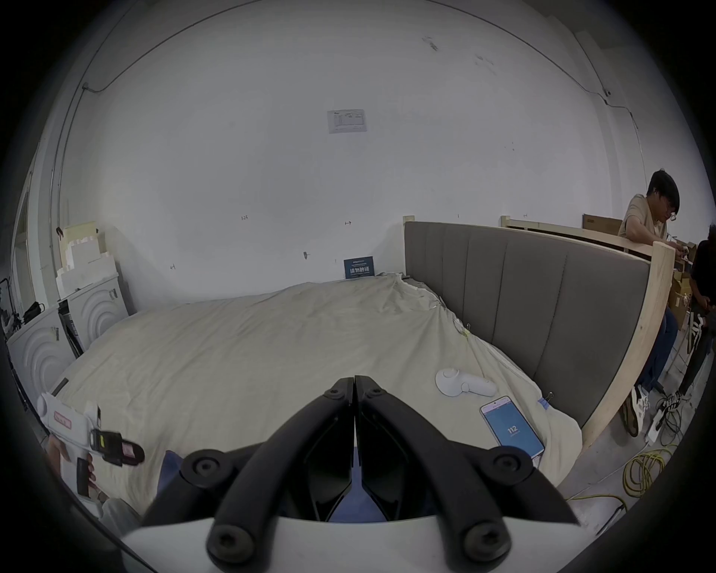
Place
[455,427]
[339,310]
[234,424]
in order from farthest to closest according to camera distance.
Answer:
[339,310] > [234,424] > [455,427]

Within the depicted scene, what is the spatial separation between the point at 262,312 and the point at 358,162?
3.173ft

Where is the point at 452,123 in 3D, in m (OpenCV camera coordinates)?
(0.635, -1.107, 1.059)

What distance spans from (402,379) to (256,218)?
1.147 metres

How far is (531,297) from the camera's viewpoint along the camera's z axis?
330 millimetres

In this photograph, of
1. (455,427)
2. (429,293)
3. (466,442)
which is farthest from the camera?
(429,293)

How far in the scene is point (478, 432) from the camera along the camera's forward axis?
0.279m

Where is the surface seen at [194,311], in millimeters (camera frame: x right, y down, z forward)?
(-930, 137, 963)

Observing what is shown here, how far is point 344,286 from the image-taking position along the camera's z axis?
109.3 cm

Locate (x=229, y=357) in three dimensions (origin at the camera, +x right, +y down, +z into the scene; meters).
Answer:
(-0.400, 0.220, 0.558)

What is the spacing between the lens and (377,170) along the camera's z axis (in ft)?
3.693

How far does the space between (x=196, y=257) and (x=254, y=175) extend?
0.649 m

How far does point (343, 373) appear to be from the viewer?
0.483 metres

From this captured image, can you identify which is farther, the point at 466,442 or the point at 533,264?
the point at 533,264

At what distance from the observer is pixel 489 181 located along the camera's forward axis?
121.8 centimetres

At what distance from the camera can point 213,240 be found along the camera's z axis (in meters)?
1.102

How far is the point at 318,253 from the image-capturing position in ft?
4.029

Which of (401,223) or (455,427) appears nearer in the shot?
(455,427)

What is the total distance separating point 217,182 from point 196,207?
0.210m

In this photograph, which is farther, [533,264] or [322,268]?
[322,268]

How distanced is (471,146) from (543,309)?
138.2 centimetres

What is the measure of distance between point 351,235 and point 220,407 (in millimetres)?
1071

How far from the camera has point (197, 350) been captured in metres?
0.592
